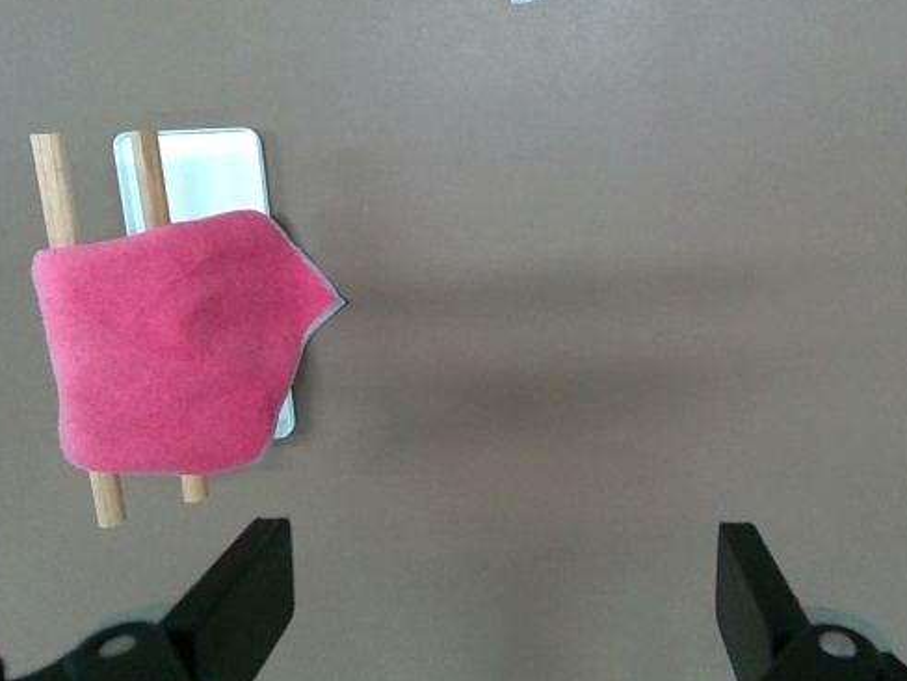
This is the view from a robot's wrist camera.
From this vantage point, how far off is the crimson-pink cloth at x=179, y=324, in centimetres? 44.0
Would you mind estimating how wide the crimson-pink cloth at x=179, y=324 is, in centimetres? 17.3
